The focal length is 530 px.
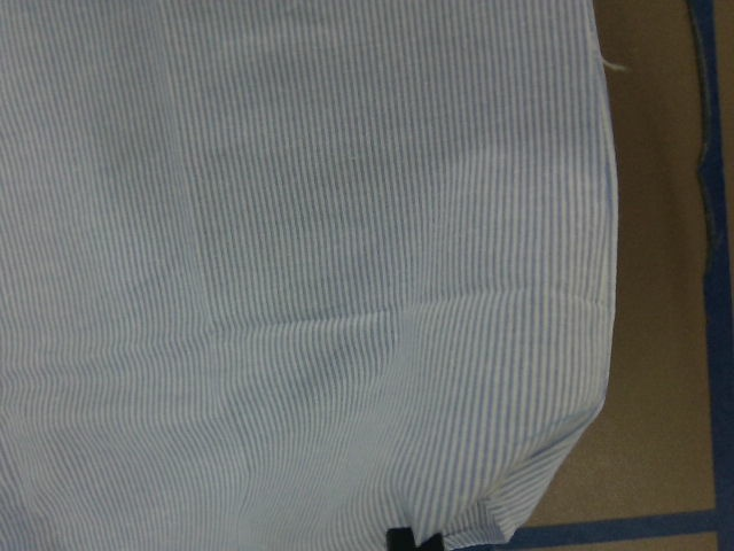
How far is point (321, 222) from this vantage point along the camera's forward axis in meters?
0.203

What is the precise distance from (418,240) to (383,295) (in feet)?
0.082

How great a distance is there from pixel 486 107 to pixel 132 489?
0.692 ft

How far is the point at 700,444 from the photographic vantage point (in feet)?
0.691

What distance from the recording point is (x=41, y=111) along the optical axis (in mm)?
206

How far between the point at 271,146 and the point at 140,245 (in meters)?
0.066

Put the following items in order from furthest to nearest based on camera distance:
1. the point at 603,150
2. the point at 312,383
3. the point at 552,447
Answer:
the point at 312,383, the point at 603,150, the point at 552,447

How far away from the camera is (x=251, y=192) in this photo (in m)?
0.204

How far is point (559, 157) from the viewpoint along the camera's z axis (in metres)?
0.188

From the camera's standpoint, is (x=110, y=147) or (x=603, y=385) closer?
(x=603, y=385)

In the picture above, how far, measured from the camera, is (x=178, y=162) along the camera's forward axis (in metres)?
0.203

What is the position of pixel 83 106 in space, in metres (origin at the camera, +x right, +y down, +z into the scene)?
(-0.110, -0.065, 0.205)

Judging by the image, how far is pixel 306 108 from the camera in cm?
19.8

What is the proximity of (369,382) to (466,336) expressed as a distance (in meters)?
0.052

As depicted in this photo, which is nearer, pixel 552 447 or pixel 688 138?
pixel 552 447

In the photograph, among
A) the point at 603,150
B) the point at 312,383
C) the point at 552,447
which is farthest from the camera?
the point at 312,383

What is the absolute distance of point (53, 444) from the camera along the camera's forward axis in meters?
0.225

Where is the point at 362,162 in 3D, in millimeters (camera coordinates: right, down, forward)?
(-2, -42, 199)

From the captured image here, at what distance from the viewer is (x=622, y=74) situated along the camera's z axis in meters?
0.192

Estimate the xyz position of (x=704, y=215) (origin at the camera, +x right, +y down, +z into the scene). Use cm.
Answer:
(12.5, -2.2, 19.7)

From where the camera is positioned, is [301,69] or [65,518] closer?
[301,69]

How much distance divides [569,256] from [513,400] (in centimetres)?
5.4

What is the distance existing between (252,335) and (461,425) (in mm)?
97
